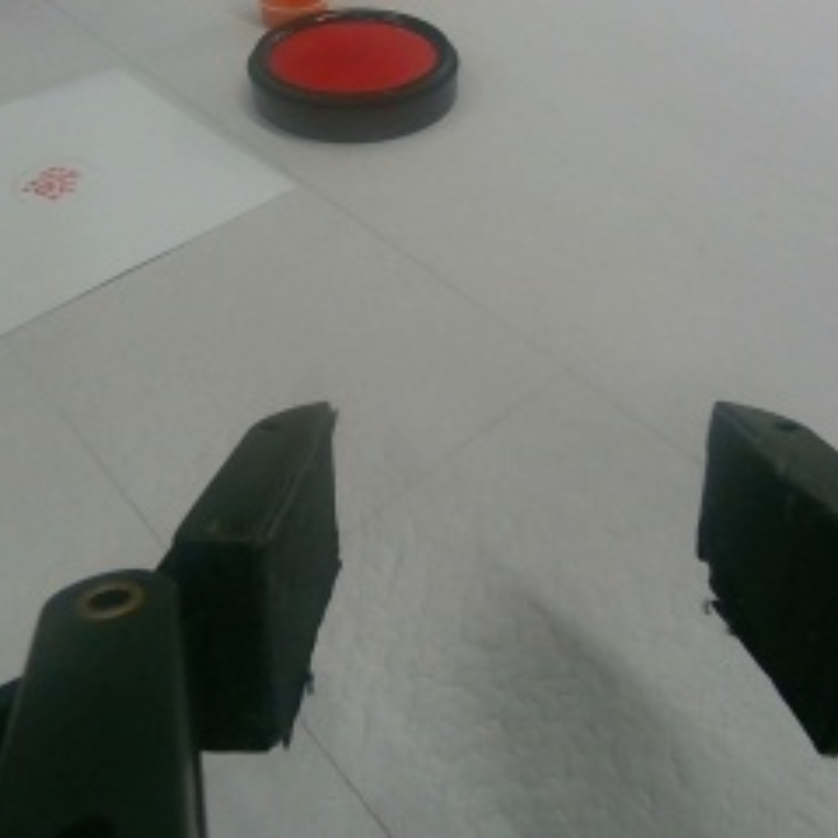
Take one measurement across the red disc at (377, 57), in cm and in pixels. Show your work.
Physical size ≈ 5.5 cm
Endpoints: (270, 57), (438, 57)
Size in the image = 438 − 270 = 168 px
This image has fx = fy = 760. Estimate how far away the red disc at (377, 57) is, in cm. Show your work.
Distance = focal length × physical size / size in the image = 760 × 5.5 / 168 = 24.9 cm
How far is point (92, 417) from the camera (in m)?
0.164
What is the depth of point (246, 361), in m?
0.176
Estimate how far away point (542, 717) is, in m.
0.124
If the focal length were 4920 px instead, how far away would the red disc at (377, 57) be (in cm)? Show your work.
Distance = focal length × physical size / size in the image = 4920 × 5.5 / 168 = 161.1 cm
